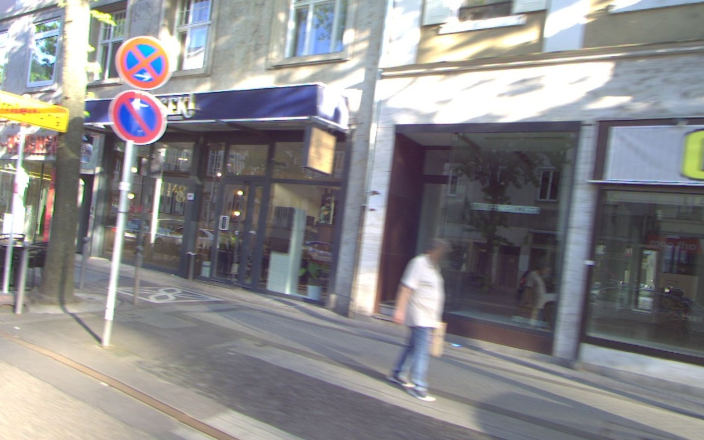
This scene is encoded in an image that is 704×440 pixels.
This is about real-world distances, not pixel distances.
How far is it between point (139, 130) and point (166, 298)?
14.3 feet

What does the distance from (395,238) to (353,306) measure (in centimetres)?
150

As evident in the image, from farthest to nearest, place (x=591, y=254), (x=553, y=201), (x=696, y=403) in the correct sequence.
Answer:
(x=553, y=201) > (x=591, y=254) > (x=696, y=403)

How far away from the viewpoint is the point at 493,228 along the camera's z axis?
14.0m

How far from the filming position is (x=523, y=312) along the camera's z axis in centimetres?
1042

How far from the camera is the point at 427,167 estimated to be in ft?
34.1

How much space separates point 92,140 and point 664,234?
1687cm

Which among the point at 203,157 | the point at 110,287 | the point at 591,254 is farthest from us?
the point at 203,157

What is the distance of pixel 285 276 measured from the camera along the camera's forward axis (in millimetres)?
10601

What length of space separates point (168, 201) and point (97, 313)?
903 cm

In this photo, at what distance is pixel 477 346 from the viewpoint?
7.71 metres

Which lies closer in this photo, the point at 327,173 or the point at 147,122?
the point at 147,122

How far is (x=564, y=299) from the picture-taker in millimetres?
7104

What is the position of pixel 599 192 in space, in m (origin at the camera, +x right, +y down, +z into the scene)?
(3.55, -0.38, 6.94)

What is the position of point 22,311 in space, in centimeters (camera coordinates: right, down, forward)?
(-464, 124, 698)

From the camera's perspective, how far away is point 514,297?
921 cm

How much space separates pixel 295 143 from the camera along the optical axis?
10.7 m

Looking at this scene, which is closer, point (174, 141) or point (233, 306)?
point (233, 306)

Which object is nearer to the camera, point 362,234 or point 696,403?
point 696,403

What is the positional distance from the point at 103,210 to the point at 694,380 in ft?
47.3

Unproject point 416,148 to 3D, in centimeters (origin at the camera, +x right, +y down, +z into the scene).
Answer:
(130, -137, 986)

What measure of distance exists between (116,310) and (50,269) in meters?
1.17

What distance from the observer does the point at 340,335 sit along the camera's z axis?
25.4 feet
